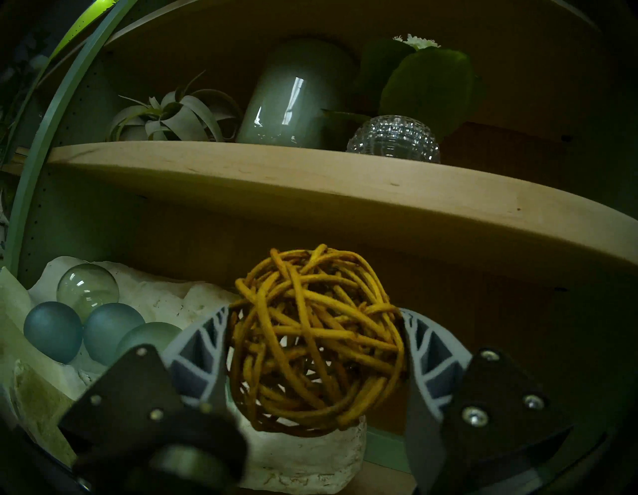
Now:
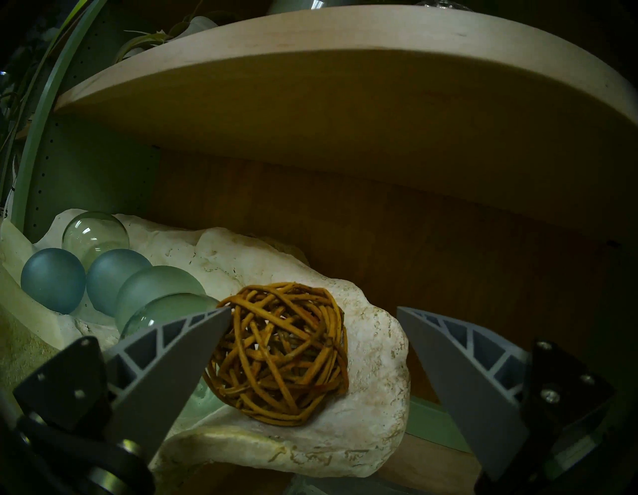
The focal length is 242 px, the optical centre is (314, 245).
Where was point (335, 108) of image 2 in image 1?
[308, 209]
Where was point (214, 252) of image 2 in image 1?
[201, 306]
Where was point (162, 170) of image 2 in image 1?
[148, 218]
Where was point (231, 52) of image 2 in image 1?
[227, 172]
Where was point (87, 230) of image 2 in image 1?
[81, 282]
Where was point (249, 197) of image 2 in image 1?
[232, 250]
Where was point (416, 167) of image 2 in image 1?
[375, 238]
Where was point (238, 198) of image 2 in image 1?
[221, 250]
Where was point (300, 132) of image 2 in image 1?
[280, 212]
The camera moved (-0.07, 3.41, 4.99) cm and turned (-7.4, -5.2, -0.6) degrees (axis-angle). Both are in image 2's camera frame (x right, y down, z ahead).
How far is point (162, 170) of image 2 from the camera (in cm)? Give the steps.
Match in image 1: (148, 218)
Lens distortion: too large to triangulate
Depth ≈ 54.2 cm
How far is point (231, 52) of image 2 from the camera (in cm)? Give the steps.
Match in image 1: (227, 172)
Lens distortion: too large to triangulate
Depth ≈ 12.5 cm
